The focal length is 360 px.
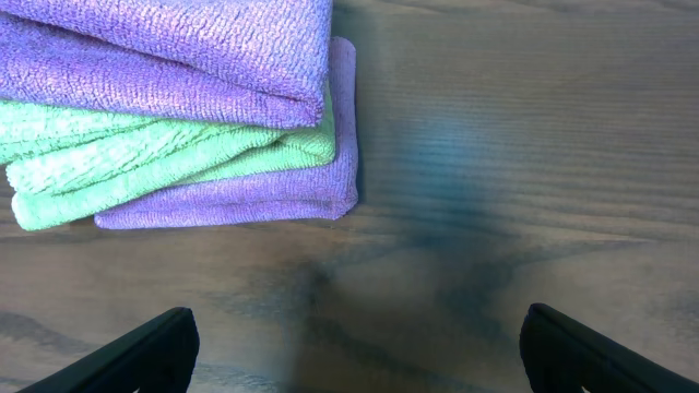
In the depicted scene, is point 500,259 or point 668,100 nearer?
point 500,259

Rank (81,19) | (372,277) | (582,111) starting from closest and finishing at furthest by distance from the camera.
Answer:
(81,19), (372,277), (582,111)

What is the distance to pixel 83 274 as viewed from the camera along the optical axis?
7.49 inches

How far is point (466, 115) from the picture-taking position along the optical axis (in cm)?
22.4

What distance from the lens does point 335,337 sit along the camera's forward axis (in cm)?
17.0

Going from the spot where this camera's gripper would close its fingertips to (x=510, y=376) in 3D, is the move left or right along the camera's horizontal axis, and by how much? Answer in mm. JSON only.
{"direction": "right", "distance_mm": 73}

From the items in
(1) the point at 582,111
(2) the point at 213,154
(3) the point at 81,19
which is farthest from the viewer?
(1) the point at 582,111

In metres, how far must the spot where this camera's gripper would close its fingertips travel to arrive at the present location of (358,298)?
0.085

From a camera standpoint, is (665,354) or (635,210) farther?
(635,210)

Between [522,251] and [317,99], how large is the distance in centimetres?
13.3

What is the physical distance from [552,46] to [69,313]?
33.8cm

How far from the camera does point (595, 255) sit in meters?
0.181

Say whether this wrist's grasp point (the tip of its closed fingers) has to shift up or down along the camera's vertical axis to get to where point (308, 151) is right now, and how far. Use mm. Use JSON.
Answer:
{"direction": "up", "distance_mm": 56}

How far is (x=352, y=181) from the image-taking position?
0.591ft

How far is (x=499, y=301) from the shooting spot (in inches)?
6.85

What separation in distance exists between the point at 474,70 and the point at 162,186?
0.205m

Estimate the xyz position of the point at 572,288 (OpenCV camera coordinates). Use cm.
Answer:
(11.0, 4.5, 17.5)

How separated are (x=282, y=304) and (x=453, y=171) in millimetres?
120

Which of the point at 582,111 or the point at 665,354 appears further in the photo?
the point at 582,111

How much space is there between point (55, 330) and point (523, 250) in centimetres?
24.4

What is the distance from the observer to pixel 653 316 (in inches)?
6.59

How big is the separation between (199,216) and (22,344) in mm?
105

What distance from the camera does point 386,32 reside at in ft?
0.858

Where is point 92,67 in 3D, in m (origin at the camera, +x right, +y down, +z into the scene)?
(-0.093, -0.047, 0.126)

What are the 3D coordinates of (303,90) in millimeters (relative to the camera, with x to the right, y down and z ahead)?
(-17, -37, 122)

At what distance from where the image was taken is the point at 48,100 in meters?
0.127

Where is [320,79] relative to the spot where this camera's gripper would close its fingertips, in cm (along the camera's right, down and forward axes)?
(-1.0, -7.6, 3.0)
